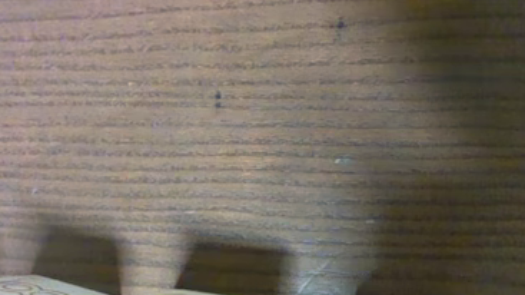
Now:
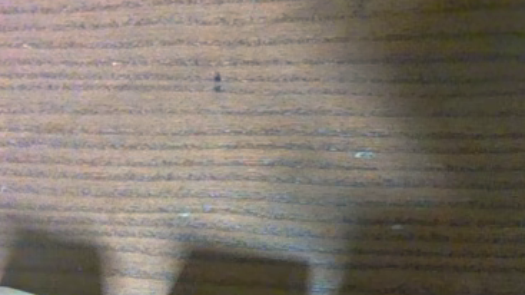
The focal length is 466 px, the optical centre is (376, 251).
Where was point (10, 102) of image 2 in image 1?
[40, 116]
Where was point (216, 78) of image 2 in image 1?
[217, 95]
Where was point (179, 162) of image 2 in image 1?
[185, 167]
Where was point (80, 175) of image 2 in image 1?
[101, 179]
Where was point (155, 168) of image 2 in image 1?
[165, 172]
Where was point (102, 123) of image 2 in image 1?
[119, 134]
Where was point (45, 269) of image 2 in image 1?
[70, 260]
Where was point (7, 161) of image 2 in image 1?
[38, 166]
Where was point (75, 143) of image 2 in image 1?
[96, 152]
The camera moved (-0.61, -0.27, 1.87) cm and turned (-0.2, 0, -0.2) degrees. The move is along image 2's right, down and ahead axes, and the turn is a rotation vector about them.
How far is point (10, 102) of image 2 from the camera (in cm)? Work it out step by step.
Same point in image 1: (40, 116)
Lens distortion: small
Without the rotation = (40, 116) rotated by (0.2, 0, 0.2) degrees = (40, 113)
Shift in x = 40 - 10 = 30 px
Pixels from centre = 40 - 376 = -336 px
Depth = (focal length × move right - pixels from centre × move ahead) / shift = (466 × (-0.61) - (-336) × 1.87) / 30 = (-284.26 - (-628.32)) / 30 = 344.06 / 30 = 11.5 cm
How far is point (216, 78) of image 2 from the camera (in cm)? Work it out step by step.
Same point in image 1: (217, 95)
Lens distortion: small
Without the rotation = (217, 95) rotated by (0.2, 0, 0.2) degrees = (217, 93)
Shift in y = 93 - 78 = 15 px
Pixels from centre = 93 - 251 = -158 px
Depth = (focal length × move down - pixels from centre × move ahead) / shift = (466 × (-0.27) - (-158) × 1.87) / 15 = (-125.82 - (-295.46)) / 15 = 169.64 / 15 = 11.3 cm
